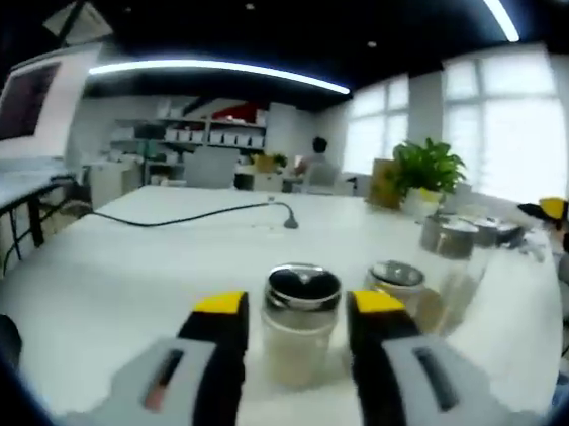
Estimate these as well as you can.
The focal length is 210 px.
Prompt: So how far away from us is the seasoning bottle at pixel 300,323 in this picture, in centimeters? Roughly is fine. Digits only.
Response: 9

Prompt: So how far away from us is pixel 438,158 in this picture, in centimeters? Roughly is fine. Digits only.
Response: 71

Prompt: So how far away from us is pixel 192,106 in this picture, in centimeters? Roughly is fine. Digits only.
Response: 432

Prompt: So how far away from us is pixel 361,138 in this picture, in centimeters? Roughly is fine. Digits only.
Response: 369

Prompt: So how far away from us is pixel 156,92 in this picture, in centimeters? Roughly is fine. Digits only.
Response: 372

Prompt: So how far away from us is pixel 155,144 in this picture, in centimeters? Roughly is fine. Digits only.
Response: 308

